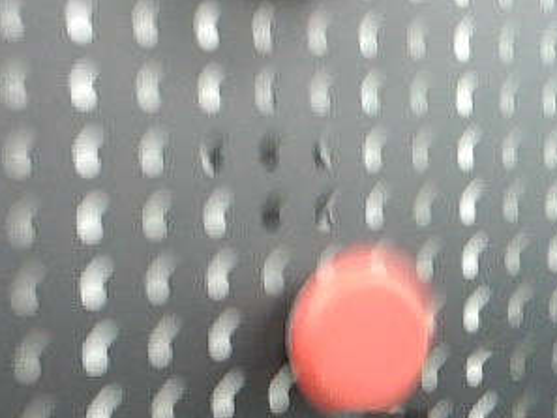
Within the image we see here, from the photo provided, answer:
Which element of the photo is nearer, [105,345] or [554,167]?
[105,345]

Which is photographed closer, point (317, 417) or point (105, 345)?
point (105, 345)

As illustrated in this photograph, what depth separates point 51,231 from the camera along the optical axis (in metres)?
0.216

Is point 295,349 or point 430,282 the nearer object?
point 295,349

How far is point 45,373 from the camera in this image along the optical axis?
21.5cm

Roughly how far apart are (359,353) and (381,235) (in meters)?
0.038

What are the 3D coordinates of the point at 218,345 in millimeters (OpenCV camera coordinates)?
(-15, 35, 233)

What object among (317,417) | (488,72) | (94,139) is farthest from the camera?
(488,72)

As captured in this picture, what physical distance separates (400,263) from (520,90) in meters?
0.066

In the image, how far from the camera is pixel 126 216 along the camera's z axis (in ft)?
0.734

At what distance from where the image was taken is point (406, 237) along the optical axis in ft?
0.844

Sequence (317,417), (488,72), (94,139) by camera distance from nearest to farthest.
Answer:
(94,139)
(317,417)
(488,72)

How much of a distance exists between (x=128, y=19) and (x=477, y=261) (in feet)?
0.394

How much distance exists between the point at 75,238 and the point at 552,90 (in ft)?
0.494

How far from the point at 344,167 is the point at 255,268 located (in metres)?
0.037

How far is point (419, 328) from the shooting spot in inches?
9.30

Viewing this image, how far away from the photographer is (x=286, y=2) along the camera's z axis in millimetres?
242

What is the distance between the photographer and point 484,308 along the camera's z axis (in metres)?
0.270

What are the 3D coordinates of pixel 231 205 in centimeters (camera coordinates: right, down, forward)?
(-1.2, -0.1, 23.5)

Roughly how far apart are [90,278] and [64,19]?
61mm

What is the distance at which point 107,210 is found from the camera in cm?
22.2

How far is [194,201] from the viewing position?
231 mm

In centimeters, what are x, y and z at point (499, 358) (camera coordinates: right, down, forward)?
(6.6, 4.5, 27.4)
